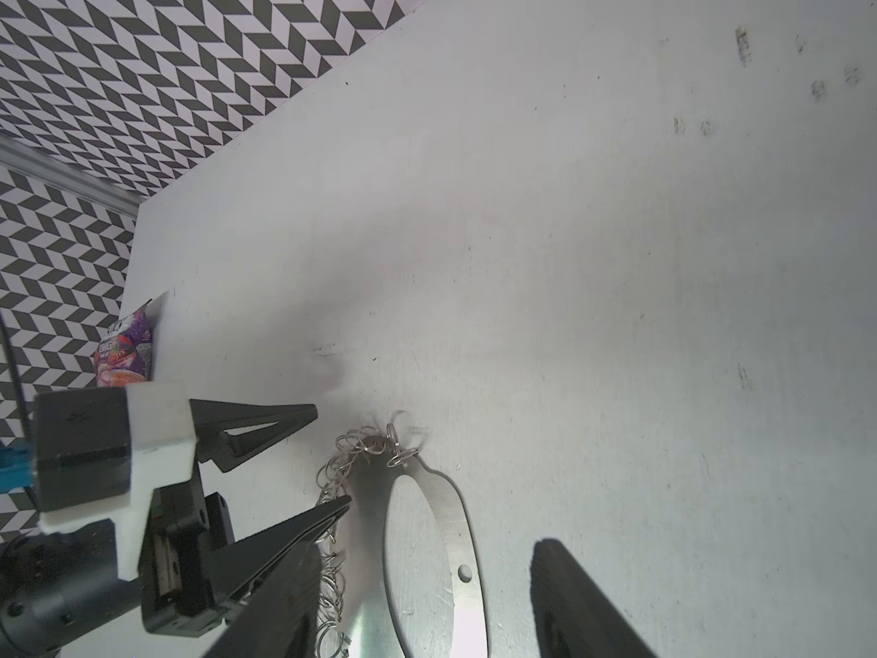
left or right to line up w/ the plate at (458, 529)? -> To line up with the plate at (458, 529), the gripper must shift right.
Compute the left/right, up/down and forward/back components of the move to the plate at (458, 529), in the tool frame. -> The hand-frame displacement from the fingertips to the plate at (458, 529) is 1.2 inches right, 4.0 inches down and 3.5 inches forward.
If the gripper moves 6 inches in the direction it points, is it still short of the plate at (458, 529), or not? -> nope
